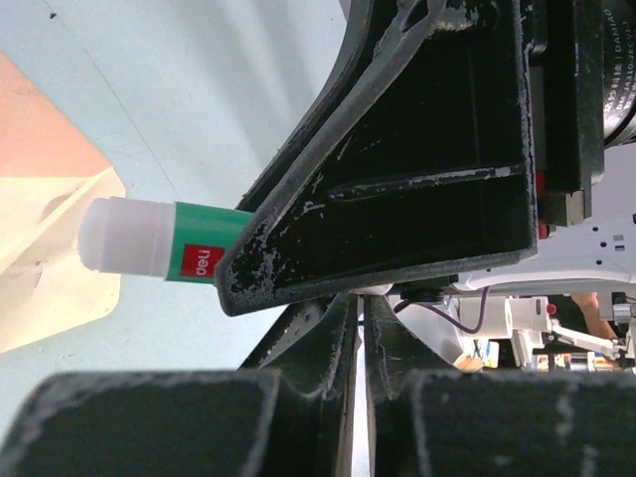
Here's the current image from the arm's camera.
[request] Need the left-right offset of the green label at (208,226) wrt the fingertips.
[reply] 35 millimeters left
[request] If you want to line up with the green glue stick at (152,238), is it a left or a right move?
[reply] left
